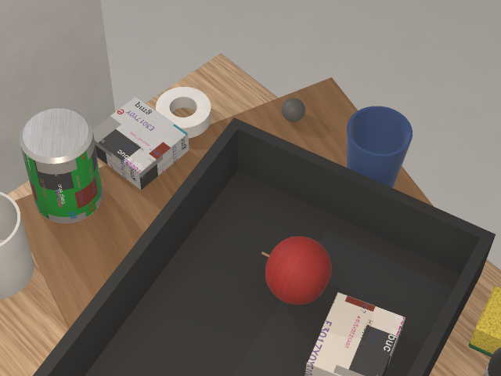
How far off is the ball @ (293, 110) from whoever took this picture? approx. 116.8 cm
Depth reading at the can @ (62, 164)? approx. 101.4 cm
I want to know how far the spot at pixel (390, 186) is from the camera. approx. 107.8 cm
